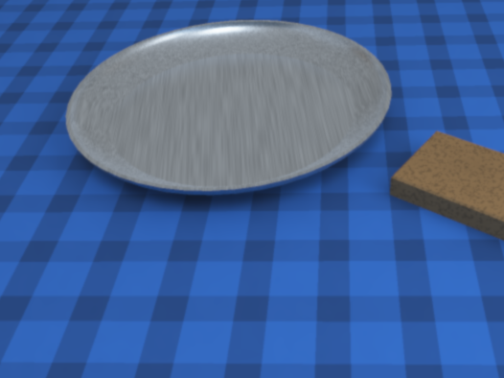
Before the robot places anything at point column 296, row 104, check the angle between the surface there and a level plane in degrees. 0
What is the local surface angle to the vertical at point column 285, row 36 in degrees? 53
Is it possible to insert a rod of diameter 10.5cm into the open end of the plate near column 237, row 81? yes
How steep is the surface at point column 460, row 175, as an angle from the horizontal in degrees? 0
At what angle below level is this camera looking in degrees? 39
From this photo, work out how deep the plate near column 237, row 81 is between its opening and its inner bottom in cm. 1.2
